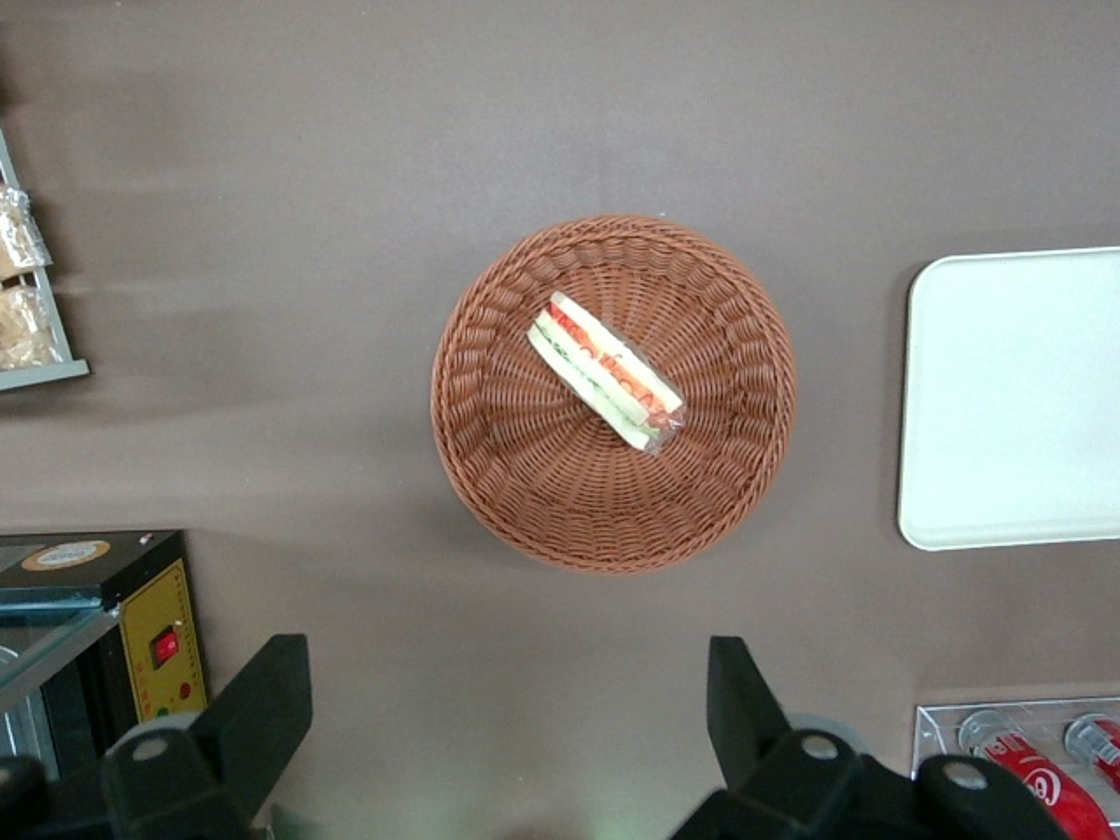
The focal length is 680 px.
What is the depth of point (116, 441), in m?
0.608
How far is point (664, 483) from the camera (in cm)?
61.0
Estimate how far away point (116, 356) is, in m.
0.591
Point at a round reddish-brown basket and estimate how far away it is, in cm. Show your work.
Location: (482, 455)
Endpoints: (431, 394), (795, 394)
Span in the image = 795 - 431 = 364 px
Physical span ≈ 29.3 cm
Distance from the camera = focal length * physical span / span in the image = 680 * 29.3 / 364 = 54.7 cm
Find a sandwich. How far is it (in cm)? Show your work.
Location: (606, 373)
Endpoints: (582, 398), (629, 348)
Span in the image = sqrt((629 - 582)^2 + (398 - 348)^2) = 69 px
Physical span ≈ 5.0 cm
Distance from the camera = focal length * physical span / span in the image = 680 * 5.0 / 69 = 49.3 cm
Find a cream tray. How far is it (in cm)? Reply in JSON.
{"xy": [1015, 403], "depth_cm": 60.5}
